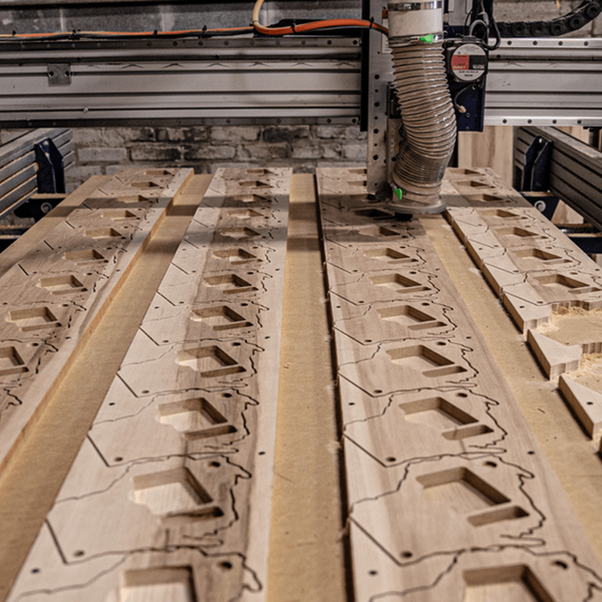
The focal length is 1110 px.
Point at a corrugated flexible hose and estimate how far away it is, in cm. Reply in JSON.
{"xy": [423, 123], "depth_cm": 228.2}
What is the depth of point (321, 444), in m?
1.614
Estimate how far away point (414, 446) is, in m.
1.582
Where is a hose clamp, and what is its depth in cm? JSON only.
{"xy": [413, 39], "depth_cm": 221.8}
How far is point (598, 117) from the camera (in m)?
2.460
